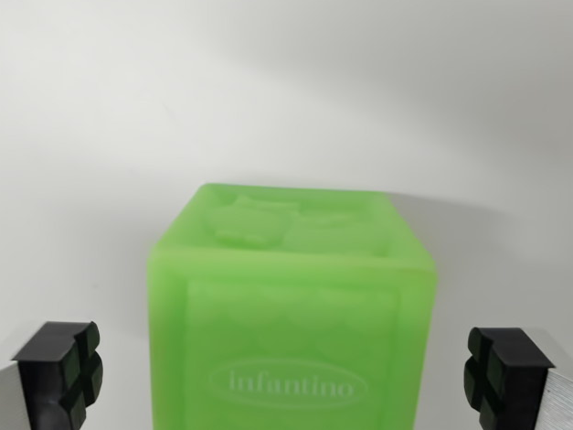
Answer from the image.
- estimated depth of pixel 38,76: 0.124 meters
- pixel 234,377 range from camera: 0.092 meters
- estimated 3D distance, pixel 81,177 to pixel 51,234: 0.020 meters
